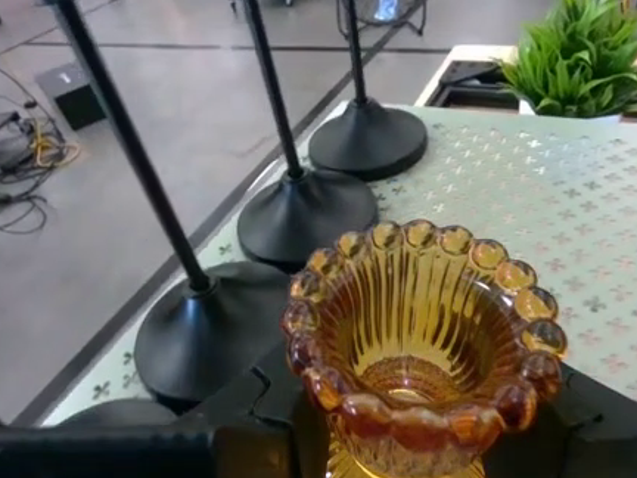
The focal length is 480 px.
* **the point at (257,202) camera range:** 23.7 cm
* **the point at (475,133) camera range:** 26.6 cm
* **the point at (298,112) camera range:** 253.3 cm
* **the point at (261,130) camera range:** 245.2 cm
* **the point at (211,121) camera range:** 263.0 cm
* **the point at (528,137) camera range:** 25.3 cm
